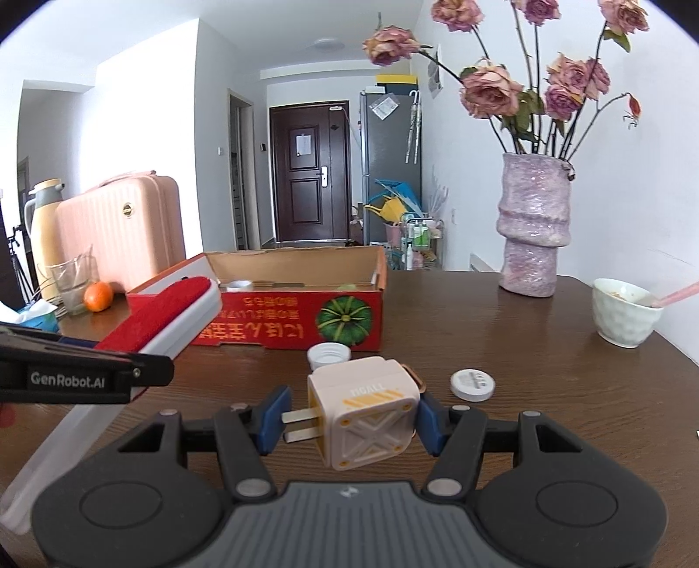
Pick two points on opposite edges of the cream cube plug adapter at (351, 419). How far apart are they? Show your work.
Physical size ≈ 5.0 cm
Endpoints: (324, 464), (387, 360)
Size in the image = sqrt((387 - 324)^2 + (464 - 360)^2) = 122 px
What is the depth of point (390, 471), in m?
0.20
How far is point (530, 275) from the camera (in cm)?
48.3
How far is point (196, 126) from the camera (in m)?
2.27
